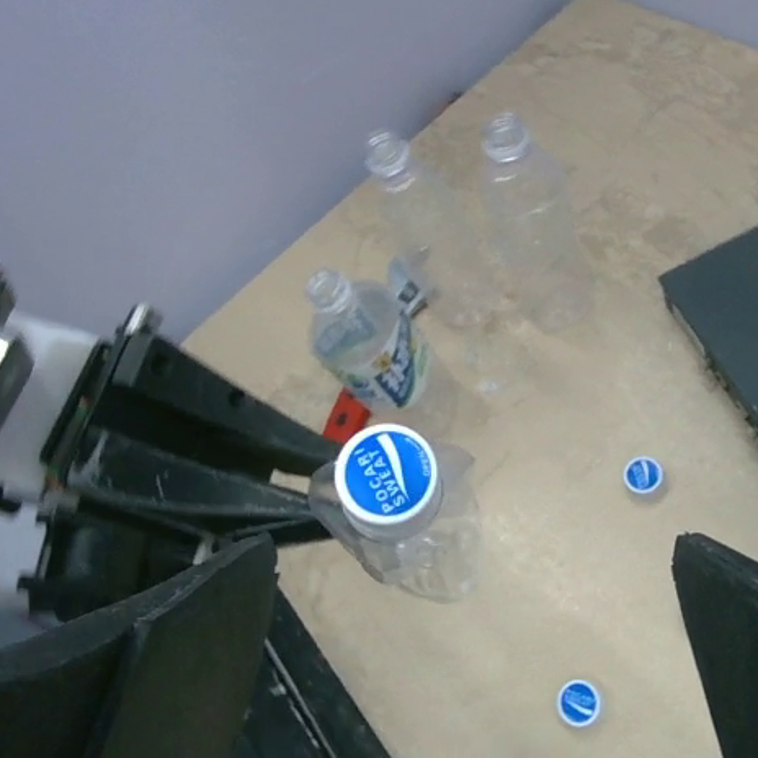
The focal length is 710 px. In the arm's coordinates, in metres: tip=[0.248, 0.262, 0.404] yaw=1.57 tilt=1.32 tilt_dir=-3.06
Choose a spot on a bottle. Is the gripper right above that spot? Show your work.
Bottle: at (523, 173)
Where the gripper would land: (661, 738)
Error right in the picture: about -0.031 m
Error up in the picture: about 0.345 m
Picture right, in the arm's axes = (cos(yaw), sin(yaw)) = (cos(1.57), sin(1.57)) = (0.001, 1.000)
Picture up, in the arm's axes = (-sin(yaw), cos(yaw)) = (-1.000, 0.001)
Move = error right * picture right + error up * picture up = -0.031 * (0.001, 1.000) + 0.345 * (-1.000, 0.001) = (-0.345, -0.031) m
Goal = tip + move = (0.248, 0.262) + (-0.345, -0.031) = (-0.097, 0.231) m
Length of the move = sqrt((-0.345)^2 + (-0.031)^2) = 0.346 m
Lined up (within 0.02 m)? 0.346 >= 0.02, so no
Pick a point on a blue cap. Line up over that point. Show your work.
Blue cap: at (384, 468)
Where the gripper would land: (661, 738)
Error right in the picture: about -0.038 m
Error up in the picture: about 0.038 m
Picture right, in the arm's axes = (cos(yaw), sin(yaw)) = (cos(1.57), sin(1.57)) = (0.001, 1.000)
Picture up, in the arm's axes = (-sin(yaw), cos(yaw)) = (-1.000, 0.001)
Move = error right * picture right + error up * picture up = -0.038 * (0.001, 1.000) + 0.038 * (-1.000, 0.001) = (-0.038, -0.038) m
Goal = tip + move = (0.248, 0.262) + (-0.038, -0.038) = (0.210, 0.224) m
Length of the move = sqrt((-0.038)^2 + (-0.038)^2) = 0.054 m
Lined up before the move (within 0.02 m)? 0.054 >= 0.02, so no
